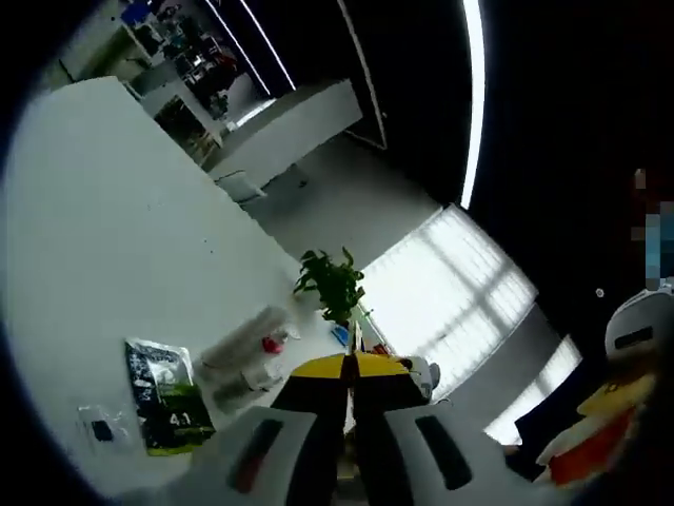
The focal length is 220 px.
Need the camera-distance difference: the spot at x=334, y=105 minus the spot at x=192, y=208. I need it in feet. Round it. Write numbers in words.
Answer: seven feet
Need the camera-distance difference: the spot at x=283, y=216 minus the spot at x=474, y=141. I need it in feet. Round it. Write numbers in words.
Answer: six feet
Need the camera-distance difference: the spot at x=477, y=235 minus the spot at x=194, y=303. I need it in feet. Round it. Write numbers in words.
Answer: seven feet
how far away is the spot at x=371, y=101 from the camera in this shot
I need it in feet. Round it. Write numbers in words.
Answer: nine feet
